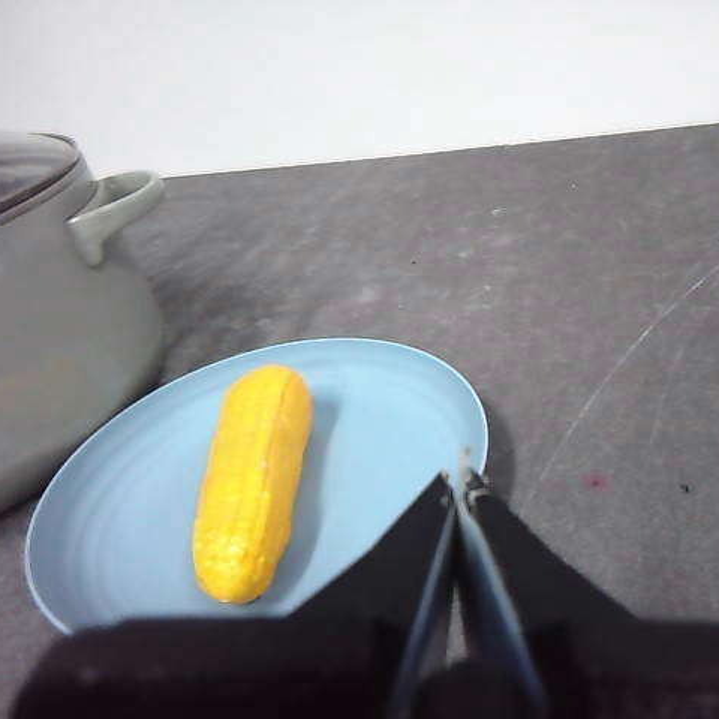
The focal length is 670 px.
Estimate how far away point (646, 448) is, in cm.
31.3
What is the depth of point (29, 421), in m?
0.309
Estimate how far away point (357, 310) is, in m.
0.470
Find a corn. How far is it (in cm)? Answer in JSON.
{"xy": [252, 478], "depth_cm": 27.4}
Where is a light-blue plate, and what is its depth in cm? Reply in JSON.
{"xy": [397, 415], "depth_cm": 35.3}
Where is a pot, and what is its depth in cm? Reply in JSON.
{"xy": [65, 315], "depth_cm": 32.1}
